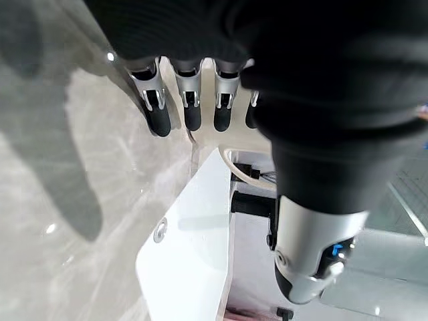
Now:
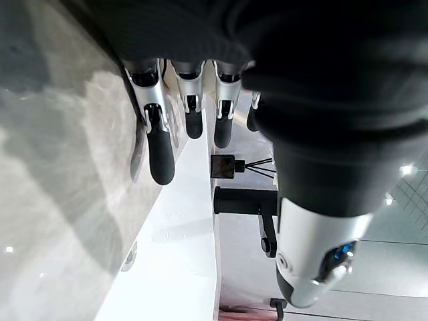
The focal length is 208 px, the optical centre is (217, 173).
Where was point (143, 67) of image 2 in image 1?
on the gripper
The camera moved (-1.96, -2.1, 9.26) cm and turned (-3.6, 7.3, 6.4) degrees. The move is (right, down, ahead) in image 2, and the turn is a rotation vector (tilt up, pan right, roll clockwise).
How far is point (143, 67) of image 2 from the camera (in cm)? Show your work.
In image 1: it moves with the camera, so can't triangulate
Estimated depth ≈ 8.8 cm
